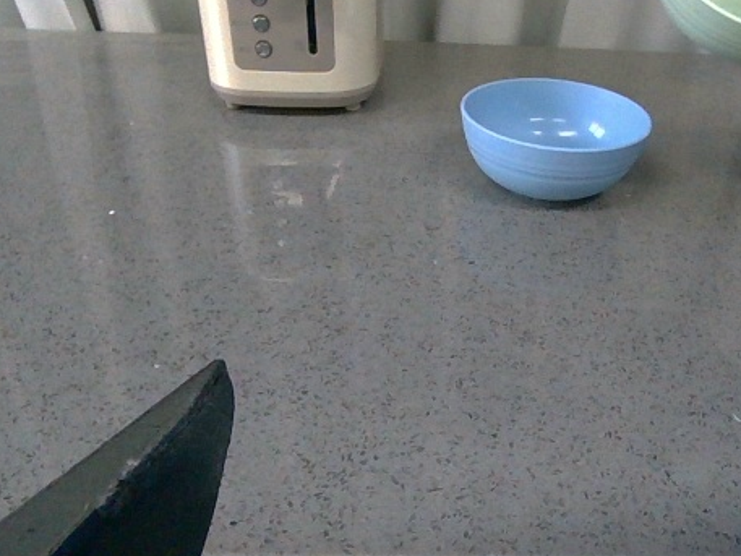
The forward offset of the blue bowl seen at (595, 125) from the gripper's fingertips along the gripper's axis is 40.0 cm.
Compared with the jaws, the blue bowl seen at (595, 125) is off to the right.
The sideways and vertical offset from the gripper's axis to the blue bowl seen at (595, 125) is 11.5 cm to the right and 9.7 cm down.
